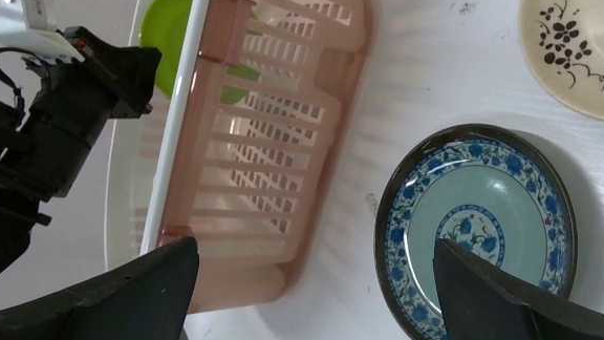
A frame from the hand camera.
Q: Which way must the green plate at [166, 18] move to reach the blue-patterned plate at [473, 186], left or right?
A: right
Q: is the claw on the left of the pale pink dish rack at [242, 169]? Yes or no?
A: no
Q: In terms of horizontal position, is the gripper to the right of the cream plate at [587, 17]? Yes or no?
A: no
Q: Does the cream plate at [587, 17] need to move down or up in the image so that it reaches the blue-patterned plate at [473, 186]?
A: down
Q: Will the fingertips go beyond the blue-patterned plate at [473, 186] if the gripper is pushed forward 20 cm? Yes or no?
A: yes
